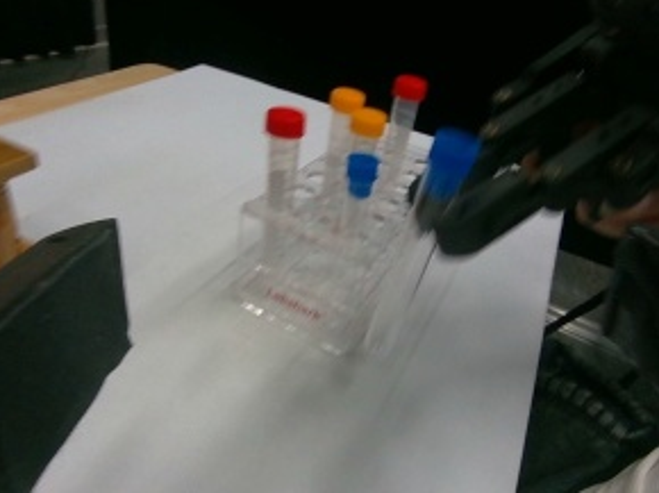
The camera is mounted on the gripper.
width (the blue cap @ column 457, row 146) = 1.4cm
the blue cap @ column 457, row 146 long side = 2.6cm
depth to the blue cap @ column 457, row 146 = 17.0cm
